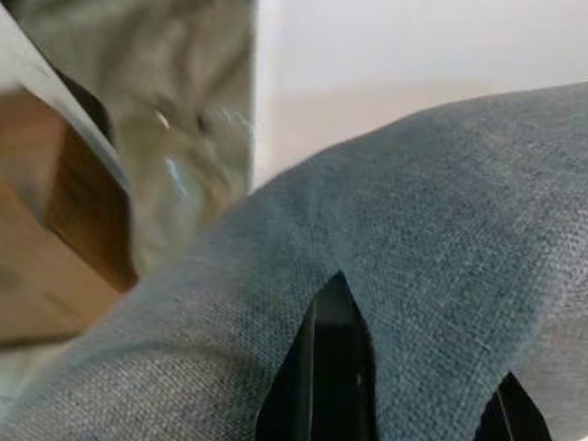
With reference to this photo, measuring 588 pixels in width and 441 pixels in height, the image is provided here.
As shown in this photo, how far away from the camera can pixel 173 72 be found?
512mm

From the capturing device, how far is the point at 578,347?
0.101 meters

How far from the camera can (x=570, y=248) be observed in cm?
7.5

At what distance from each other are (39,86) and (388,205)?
31.57 inches

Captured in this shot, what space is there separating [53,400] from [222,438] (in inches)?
1.24

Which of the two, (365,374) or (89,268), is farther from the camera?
(89,268)

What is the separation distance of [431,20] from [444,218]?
0.293 m

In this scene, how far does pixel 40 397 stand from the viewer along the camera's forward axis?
4.04 inches

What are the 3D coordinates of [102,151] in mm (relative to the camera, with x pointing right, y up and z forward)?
(-283, 103, 877)

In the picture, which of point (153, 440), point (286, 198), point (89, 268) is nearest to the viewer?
point (153, 440)

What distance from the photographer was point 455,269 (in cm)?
7.4

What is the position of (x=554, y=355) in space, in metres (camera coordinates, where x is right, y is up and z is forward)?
(0.047, -0.024, 0.100)

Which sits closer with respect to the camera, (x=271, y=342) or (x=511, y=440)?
(x=511, y=440)

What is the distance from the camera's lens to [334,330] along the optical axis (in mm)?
79

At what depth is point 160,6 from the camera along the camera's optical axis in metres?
0.487

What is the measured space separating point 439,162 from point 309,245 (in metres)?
0.034

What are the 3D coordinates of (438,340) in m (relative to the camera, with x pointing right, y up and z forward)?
(0.018, -0.015, 0.070)

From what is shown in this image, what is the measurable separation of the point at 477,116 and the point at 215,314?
0.064m

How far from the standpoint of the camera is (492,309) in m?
0.070

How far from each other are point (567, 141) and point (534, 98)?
2.8cm

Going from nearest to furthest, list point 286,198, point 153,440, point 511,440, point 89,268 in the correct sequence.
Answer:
point 511,440
point 153,440
point 286,198
point 89,268

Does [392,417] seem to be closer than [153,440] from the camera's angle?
Yes

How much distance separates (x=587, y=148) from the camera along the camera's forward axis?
9.4 centimetres
